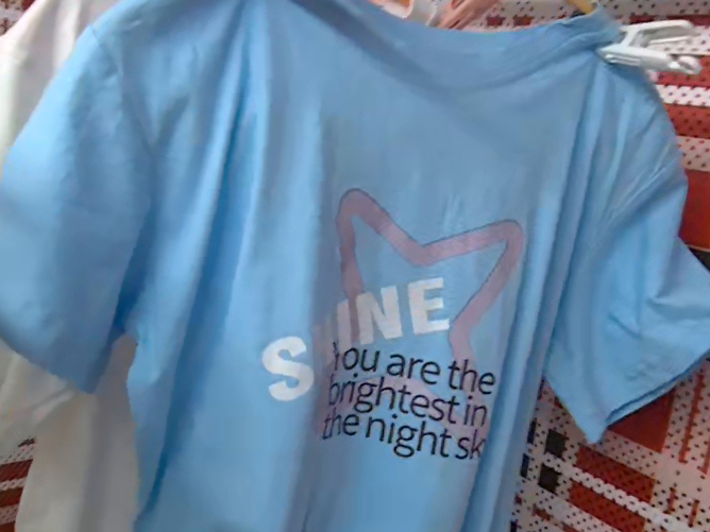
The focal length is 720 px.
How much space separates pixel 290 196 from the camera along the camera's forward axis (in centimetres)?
40.6

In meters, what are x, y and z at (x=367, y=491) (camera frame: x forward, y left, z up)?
(0.465, -0.006, -0.138)

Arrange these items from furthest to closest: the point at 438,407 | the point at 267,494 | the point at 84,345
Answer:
1. the point at 438,407
2. the point at 267,494
3. the point at 84,345

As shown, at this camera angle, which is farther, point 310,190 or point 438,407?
point 438,407

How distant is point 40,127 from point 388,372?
0.828 ft

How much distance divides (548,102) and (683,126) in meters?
0.161

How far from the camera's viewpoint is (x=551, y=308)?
1.665 feet

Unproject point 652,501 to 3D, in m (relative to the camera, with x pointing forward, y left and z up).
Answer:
(0.620, -0.240, -0.183)

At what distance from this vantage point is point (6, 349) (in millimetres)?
431

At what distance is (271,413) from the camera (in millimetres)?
403

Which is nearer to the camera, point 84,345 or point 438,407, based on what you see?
point 84,345

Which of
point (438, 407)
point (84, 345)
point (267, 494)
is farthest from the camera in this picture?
point (438, 407)

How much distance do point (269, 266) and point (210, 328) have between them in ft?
0.167

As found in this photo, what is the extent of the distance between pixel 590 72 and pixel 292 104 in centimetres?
20.9

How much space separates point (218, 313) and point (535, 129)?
231mm

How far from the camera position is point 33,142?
347mm

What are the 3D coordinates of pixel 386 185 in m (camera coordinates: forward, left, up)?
(0.443, -0.016, 0.045)

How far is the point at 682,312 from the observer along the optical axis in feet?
1.642

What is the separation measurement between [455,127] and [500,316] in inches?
4.61

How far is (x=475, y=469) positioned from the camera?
485 millimetres

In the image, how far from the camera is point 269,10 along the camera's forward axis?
0.394 meters

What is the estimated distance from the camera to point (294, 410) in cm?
40.6
